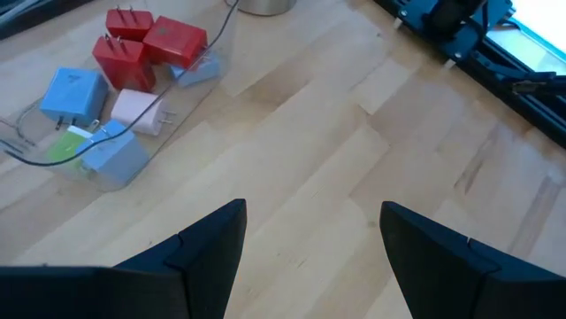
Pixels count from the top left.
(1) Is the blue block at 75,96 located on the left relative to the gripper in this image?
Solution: Yes
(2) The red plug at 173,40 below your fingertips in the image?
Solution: No
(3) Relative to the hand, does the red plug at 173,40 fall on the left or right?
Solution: Left
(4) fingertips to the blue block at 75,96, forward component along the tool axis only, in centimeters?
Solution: 21.0 cm
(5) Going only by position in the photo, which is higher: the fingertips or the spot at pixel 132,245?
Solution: The fingertips
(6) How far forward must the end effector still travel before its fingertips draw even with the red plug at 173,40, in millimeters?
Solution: 246 mm
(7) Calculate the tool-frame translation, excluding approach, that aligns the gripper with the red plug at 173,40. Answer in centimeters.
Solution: Left 13.5 cm, up 7.5 cm
